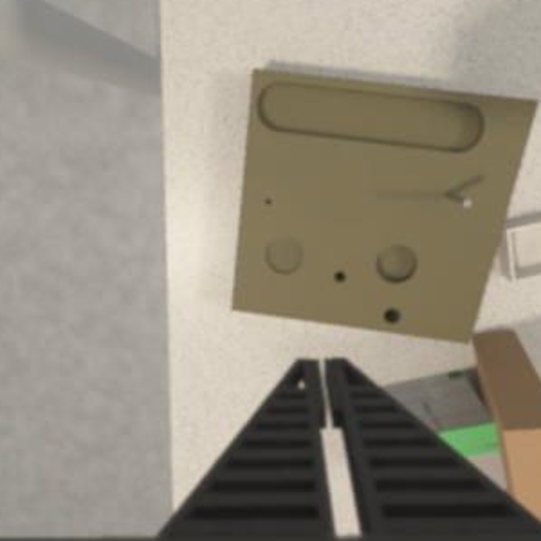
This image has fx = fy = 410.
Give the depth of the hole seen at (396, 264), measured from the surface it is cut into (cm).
1.1

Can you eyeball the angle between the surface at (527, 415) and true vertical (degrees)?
0

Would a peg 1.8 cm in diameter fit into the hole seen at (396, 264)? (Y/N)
Y

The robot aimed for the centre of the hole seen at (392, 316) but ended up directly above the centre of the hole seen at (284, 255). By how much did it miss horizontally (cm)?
10.7

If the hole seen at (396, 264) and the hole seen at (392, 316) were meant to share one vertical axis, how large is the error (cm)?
4.7

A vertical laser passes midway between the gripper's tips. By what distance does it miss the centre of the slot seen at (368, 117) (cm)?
8.1

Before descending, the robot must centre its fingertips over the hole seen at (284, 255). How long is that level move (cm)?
4.6

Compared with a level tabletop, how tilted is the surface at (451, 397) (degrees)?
90

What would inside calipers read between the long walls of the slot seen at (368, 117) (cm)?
3.6

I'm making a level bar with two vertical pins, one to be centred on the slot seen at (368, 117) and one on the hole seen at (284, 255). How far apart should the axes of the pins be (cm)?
12.7

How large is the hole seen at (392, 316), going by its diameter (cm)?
1.5

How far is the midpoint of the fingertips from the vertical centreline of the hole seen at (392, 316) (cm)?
11.4

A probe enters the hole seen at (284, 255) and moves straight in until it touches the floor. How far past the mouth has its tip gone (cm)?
0.4

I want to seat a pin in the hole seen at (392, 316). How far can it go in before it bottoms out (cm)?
1.9

